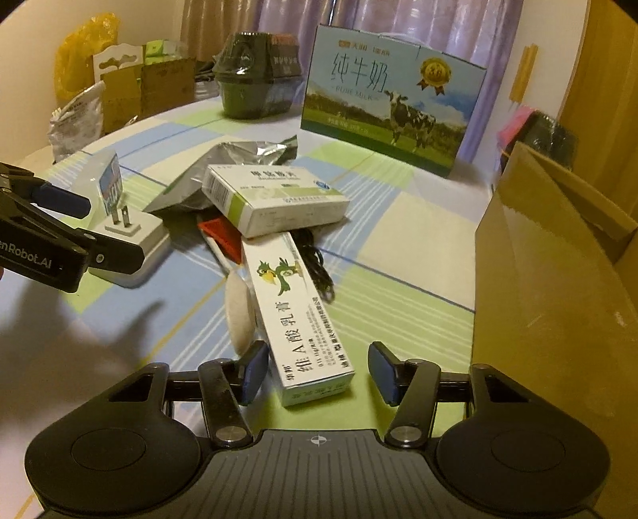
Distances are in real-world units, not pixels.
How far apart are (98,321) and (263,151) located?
0.232m

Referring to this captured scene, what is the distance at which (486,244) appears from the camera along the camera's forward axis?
0.266 meters

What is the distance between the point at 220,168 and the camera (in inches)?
8.93

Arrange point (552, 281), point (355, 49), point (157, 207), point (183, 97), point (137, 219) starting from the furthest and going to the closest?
point (183, 97), point (355, 49), point (157, 207), point (137, 219), point (552, 281)

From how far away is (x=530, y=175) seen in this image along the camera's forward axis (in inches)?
7.17

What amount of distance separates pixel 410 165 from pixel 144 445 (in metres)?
0.504

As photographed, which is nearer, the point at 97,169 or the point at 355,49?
the point at 97,169

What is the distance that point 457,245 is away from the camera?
0.308 metres

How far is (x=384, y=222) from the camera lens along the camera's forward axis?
312mm

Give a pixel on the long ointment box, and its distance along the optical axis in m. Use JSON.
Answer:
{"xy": [299, 319], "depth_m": 0.170}

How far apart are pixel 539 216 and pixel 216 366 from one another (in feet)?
0.651

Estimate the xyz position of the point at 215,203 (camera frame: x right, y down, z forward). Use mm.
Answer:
(-79, -57, 220)

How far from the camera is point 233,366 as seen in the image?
0.099 m

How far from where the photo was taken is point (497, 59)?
0.865m

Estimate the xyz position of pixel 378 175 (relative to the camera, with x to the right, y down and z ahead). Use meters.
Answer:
(0.086, -0.140, 0.400)

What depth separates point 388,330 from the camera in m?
0.210

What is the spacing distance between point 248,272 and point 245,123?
1.348 ft

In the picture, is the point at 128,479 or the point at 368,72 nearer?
the point at 128,479
